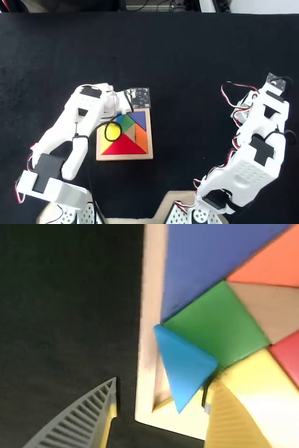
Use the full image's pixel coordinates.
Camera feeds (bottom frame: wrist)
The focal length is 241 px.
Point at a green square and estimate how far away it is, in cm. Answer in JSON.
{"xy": [218, 325], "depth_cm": 12.6}
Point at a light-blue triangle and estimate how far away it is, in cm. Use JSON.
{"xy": [183, 365], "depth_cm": 12.7}
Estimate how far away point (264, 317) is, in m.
0.12
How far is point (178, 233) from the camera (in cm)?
12.3
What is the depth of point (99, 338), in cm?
16.4
